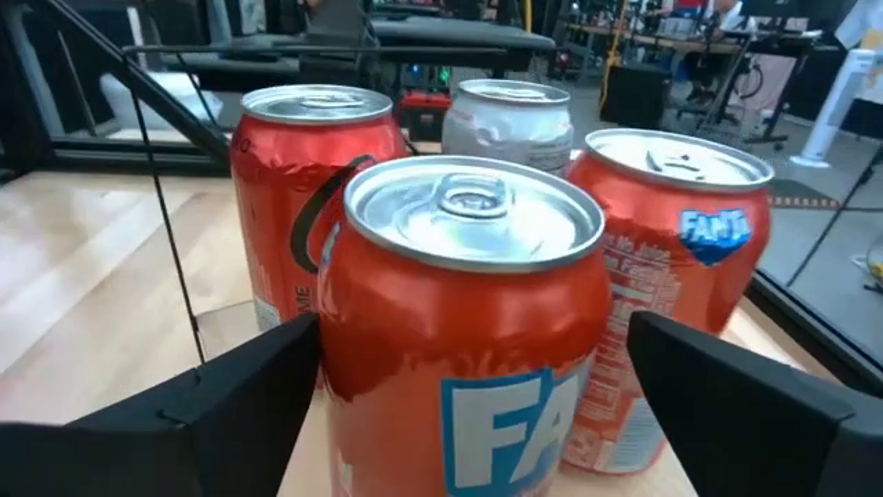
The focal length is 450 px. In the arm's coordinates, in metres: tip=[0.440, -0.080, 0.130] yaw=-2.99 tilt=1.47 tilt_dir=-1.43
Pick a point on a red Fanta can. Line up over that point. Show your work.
Red Fanta can: pixel (469, 318)
Going straight down, the gripper lands at: (484, 327)
Offset right in the picture ≈ -0.005 m
Offset up in the picture ≈ -0.014 m, ignoring height (the point only appears above the landing spot because of the viewpoint)
Picture right, in the arm's axes = (cos(yaw), sin(yaw)) = (cos(-2.99), sin(-2.99)) = (-0.989, -0.151)
Picture up, in the arm's axes = (-sin(yaw), cos(yaw)) = (0.151, -0.989)
Move = offset right * picture right + offset up * picture up = -0.005 * (-0.989, -0.151) + (-0.014) * (0.151, -0.989) = (0.003, 0.015) m
New position = tip + move = (0.440, -0.080) + (0.003, 0.015) = (0.443, -0.065) m
Length of the move = sqrt(0.003^2 + 0.015^2) = 0.015 m
Lined up to begin with (within 0.02 m)? 0.015 < 0.02, so yes
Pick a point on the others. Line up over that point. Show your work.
Others: pixel (311, 207)
Going straight down, the gripper lands at: (484, 327)
Offset right in the picture ≈ -0.056 m
Offset up in the picture ≈ 0.056 m
Picture right, in the arm's axes = (cos(yaw), sin(yaw)) = (cos(-2.99), sin(-2.99)) = (-0.989, -0.151)
Picture up, in the arm's axes = (-sin(yaw), cos(yaw)) = (0.151, -0.989)
Move = offset right * picture right + offset up * picture up = -0.056 * (-0.989, -0.151) + 0.056 * (0.151, -0.989) = (0.064, -0.047) m
New position = tip + move = (0.440, -0.080) + (0.064, -0.047) = (0.504, -0.127) m
Length of the move = sqrt(0.064^2 + (-0.047)^2) = 0.079 m
Lined up to begin with (within 0.02 m)? 0.079 >= 0.02, so no
